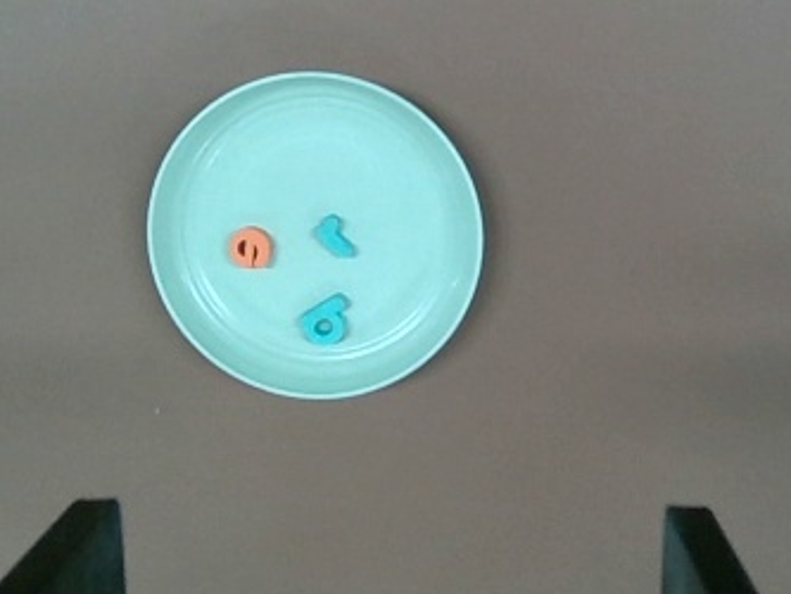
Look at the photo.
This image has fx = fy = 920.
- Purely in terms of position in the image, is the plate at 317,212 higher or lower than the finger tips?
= higher
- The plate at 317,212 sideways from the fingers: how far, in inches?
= left 2.9
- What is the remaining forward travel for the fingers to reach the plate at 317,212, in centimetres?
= 40.1
